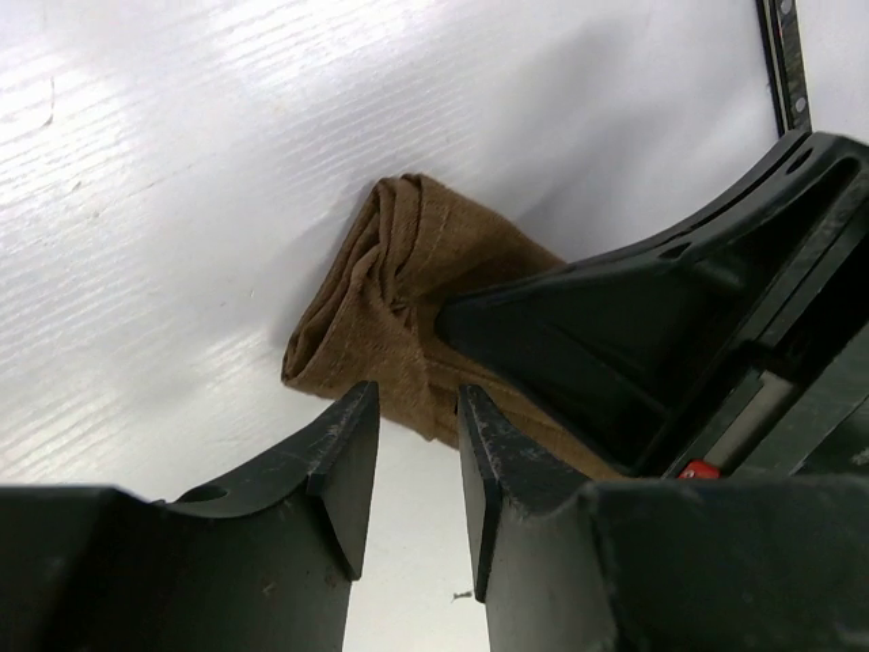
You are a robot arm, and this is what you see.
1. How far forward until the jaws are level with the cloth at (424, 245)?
5.3 cm.
